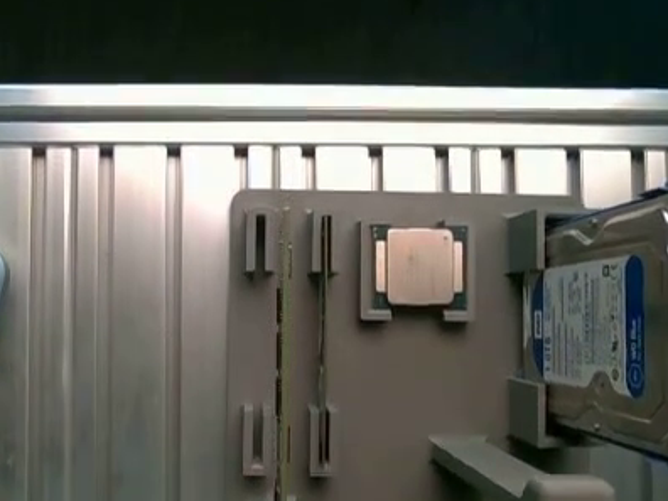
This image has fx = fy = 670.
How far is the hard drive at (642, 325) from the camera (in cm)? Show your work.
Physical span ≈ 10.2 cm
Edges: (638, 448), (648, 197)
Span in the image = √((648 − 638)² + (448 − 197)²) = 251 px
Distance from the camera = focal length × physical span ÷ span in the image = 670 × 10.2 ÷ 251 = 27.2 cm
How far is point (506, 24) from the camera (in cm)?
126.4
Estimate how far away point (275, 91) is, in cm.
39.6
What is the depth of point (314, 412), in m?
0.366
